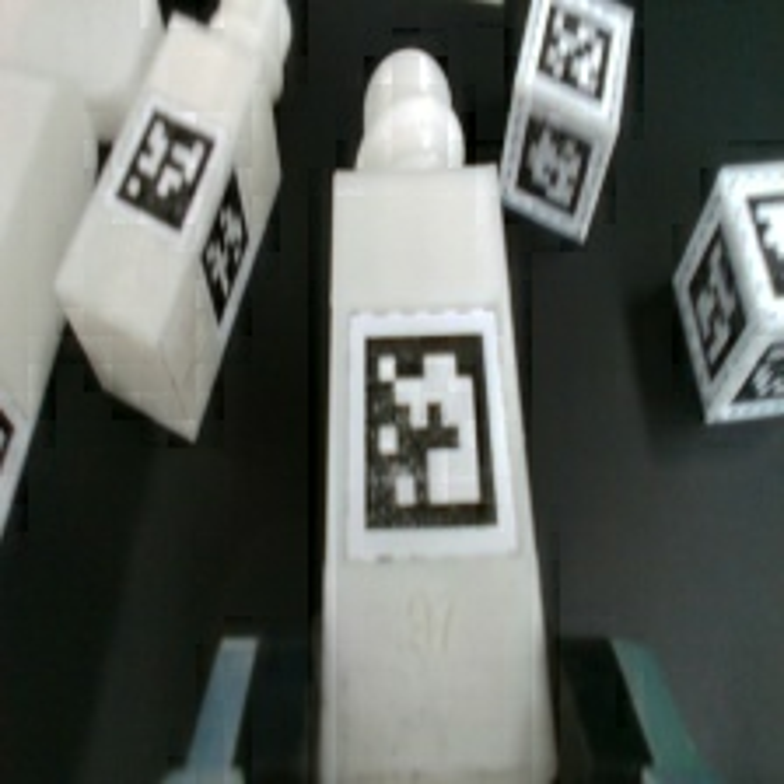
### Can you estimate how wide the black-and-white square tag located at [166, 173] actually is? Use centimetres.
About 1.8 cm

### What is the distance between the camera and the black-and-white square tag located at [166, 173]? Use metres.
About 0.150 m

